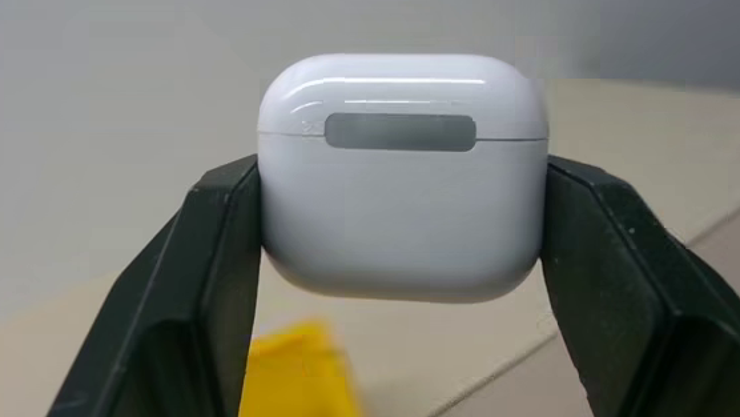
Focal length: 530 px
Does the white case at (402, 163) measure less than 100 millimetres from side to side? yes
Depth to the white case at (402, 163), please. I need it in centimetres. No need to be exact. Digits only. 9
